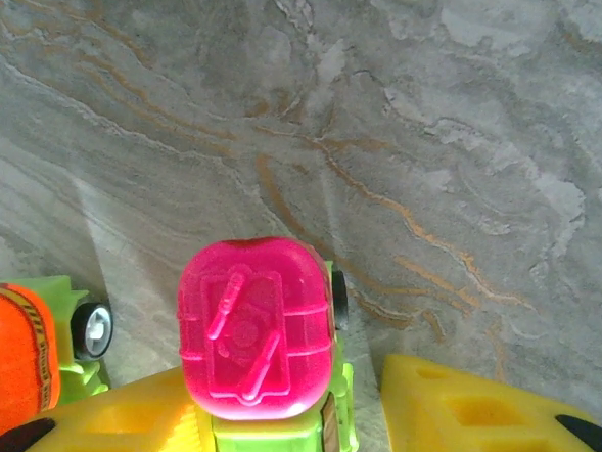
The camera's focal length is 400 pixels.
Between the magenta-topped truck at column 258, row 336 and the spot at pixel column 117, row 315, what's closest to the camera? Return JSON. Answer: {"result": "magenta-topped truck at column 258, row 336"}
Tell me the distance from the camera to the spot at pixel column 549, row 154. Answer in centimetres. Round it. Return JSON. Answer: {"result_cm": 9}
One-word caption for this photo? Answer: Toys
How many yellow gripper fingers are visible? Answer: Two fingers
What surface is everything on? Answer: It is a grey, marble-patterned surface with white and tan veins.
